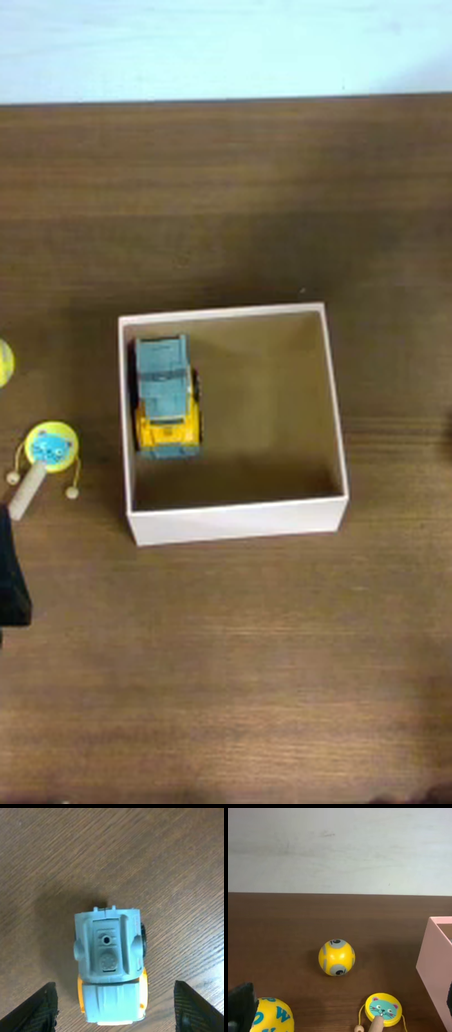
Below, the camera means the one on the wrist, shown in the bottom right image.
Operator: Relative to where the hand is now, is the drum at [383, 1008] left or right?
Robot: right
Operator: Find: distance between gripper tips and the lettered ball at [273, 1016].
Robot: 154 millimeters, roughly.
Operator: I want to know how far the drum at [383, 1008] is from the camera.
Robot: Close to 271 millimeters.
Operator: How far is the drum at [383, 1008] from the tool's pointing line, up or down, in the wrist camera image?
Robot: Just 153 millimeters down.
